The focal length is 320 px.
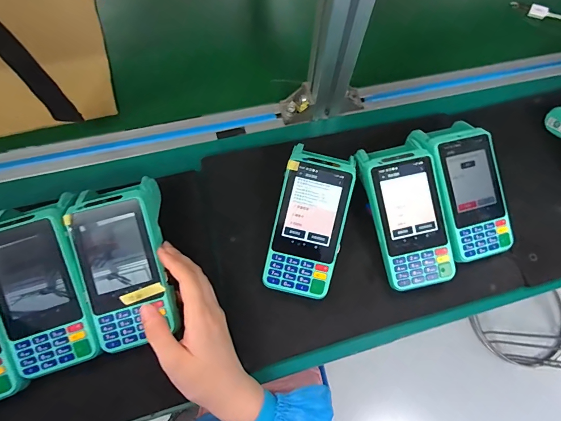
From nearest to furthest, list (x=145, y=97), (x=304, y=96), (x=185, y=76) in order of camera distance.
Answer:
(x=304, y=96) → (x=145, y=97) → (x=185, y=76)

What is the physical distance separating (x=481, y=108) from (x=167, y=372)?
51.8 centimetres

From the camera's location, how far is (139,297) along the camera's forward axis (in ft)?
1.09

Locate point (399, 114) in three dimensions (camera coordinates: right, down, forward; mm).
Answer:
(175, -140, 452)

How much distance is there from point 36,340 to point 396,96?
20.48 inches

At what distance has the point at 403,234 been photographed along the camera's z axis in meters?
0.35

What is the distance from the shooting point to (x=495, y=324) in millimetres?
1064

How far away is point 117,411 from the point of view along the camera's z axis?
1.093ft

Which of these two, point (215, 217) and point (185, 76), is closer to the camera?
point (215, 217)

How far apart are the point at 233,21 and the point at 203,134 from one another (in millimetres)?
325

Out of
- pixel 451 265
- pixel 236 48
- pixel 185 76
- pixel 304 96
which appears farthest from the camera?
pixel 236 48

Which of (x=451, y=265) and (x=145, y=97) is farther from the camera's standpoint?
(x=145, y=97)

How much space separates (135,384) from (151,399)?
0.02 m

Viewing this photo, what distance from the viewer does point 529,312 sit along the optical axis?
1.05m

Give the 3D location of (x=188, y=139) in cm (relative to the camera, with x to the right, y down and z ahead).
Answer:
(-12.2, -9.5, 43.9)

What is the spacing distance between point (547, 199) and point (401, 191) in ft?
0.78

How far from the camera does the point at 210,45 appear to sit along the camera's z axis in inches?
24.25

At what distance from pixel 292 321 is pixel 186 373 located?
0.384ft

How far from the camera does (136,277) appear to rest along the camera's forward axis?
333mm

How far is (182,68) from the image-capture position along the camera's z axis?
1.899 ft

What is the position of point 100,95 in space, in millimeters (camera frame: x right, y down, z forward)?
(-254, -163, 476)

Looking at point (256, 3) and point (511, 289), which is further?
point (256, 3)

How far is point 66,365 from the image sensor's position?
1.075ft
